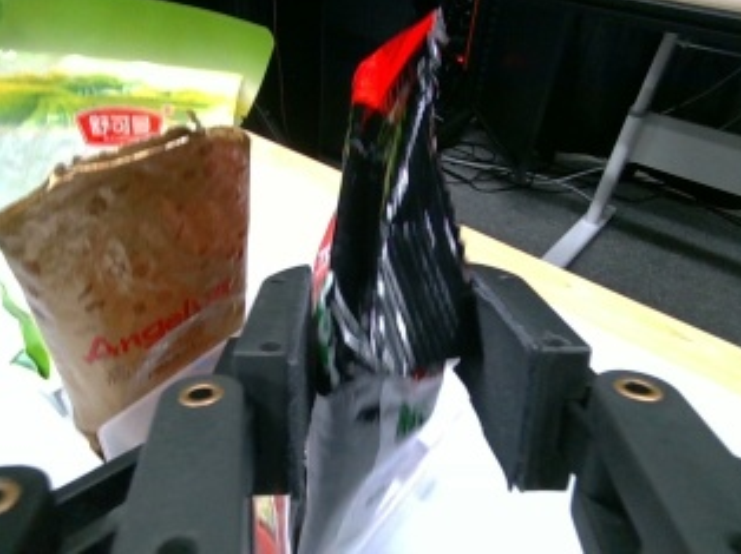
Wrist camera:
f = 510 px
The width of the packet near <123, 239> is 8.3 centimetres.
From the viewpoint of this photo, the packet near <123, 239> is 16.8 centimetres away.
